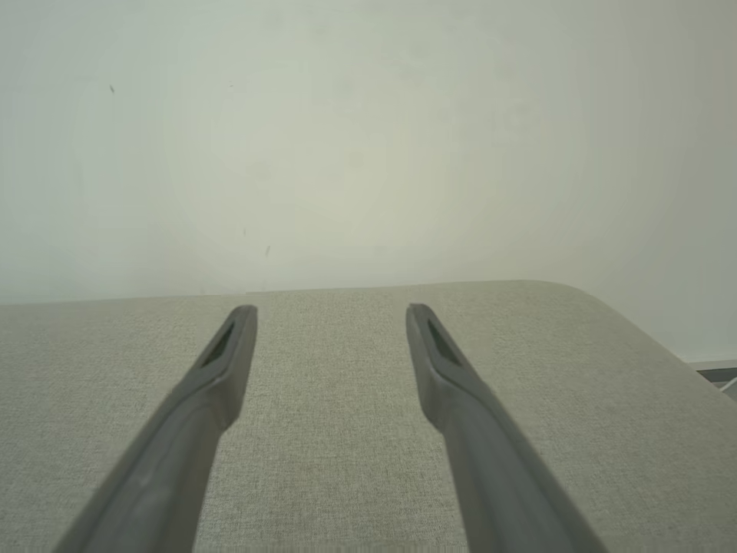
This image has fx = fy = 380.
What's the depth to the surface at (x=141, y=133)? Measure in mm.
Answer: approx. 493 millimeters
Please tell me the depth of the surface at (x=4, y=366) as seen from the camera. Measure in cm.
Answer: approx. 29.6 centimeters
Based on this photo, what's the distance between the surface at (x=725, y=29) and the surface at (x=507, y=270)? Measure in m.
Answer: approx. 0.447 meters
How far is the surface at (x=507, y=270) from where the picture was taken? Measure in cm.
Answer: approx. 64.4 centimeters
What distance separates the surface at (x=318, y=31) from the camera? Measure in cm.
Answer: approx. 47.1 centimeters
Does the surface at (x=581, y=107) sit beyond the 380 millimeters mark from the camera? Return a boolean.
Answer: true
